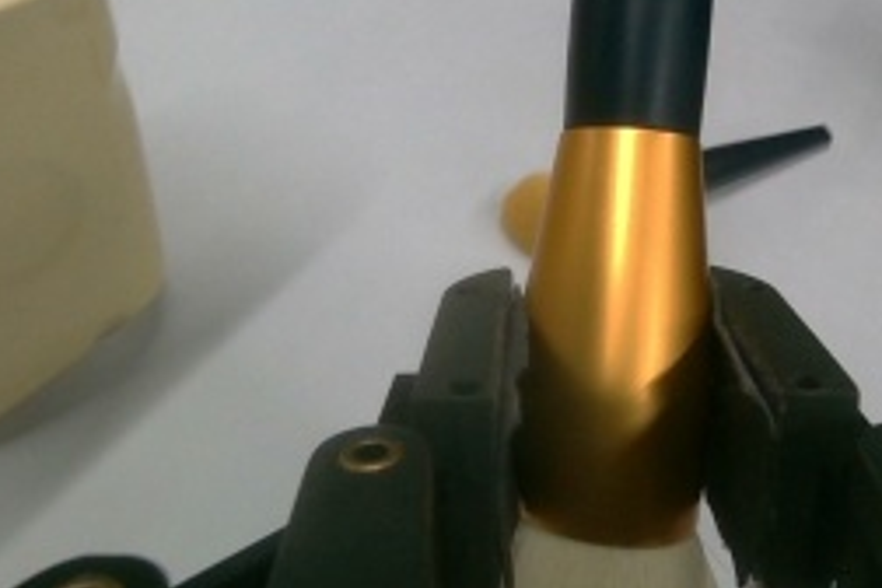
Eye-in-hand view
(1) Does the gold ferrule come before or after the image centre in a right-to-left scan?
Solution: Before.
(2) Would the gold ferrule be left of centre in a horizontally flipped copy of this image?
Solution: Yes.
